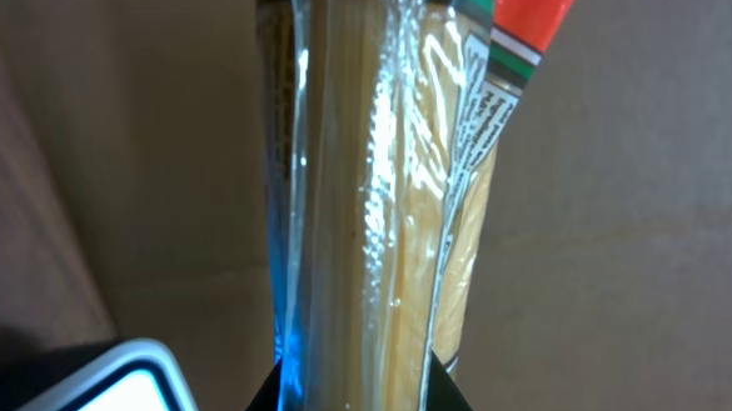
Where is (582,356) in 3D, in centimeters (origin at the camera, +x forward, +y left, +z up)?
(22.3, -12.1, -8.4)

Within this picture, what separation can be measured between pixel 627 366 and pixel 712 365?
0.039 meters

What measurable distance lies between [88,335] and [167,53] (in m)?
0.181

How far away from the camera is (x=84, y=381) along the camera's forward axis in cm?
16.5

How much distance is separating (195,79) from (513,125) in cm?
18.0

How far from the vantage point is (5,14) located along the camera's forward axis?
238 mm

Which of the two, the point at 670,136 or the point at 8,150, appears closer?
the point at 670,136

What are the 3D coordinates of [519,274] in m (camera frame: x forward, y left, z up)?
(0.221, -0.084, -0.038)

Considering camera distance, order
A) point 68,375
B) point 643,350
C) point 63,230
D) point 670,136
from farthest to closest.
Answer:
point 63,230 > point 643,350 > point 670,136 > point 68,375

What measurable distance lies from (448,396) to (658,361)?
215 millimetres

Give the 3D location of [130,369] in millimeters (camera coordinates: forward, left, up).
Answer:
(179, 105, -73)

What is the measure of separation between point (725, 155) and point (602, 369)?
125 millimetres

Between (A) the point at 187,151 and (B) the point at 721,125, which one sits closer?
(B) the point at 721,125

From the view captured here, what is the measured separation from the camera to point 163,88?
24.2 centimetres

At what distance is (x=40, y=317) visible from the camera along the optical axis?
0.743 feet

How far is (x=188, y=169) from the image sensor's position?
0.249 meters

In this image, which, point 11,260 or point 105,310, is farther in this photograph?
point 105,310

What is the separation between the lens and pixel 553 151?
0.203m

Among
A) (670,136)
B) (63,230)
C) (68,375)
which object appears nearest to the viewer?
(68,375)

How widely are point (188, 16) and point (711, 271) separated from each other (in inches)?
12.16

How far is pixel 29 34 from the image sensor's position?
0.808 feet

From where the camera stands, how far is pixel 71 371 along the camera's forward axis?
168 millimetres

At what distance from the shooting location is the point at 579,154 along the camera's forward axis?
0.201 m
